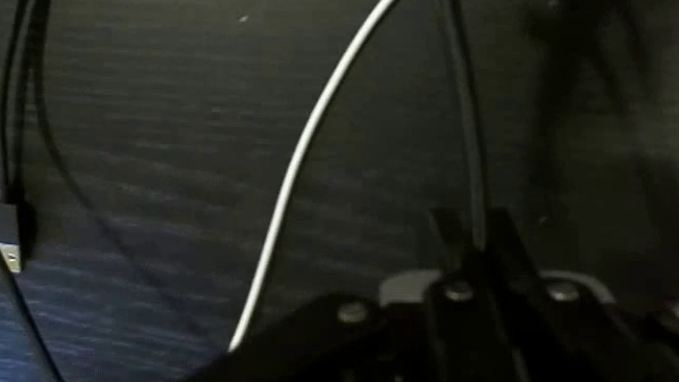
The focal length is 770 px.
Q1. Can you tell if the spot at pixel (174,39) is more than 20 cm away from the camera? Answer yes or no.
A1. yes

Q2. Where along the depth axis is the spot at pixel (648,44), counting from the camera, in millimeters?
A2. 235 mm

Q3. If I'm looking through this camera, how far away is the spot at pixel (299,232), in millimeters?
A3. 282 mm

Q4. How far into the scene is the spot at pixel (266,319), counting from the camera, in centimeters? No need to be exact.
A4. 29 cm

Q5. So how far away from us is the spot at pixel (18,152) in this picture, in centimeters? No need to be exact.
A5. 30 cm

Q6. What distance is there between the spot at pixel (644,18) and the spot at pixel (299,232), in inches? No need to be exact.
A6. 5 in

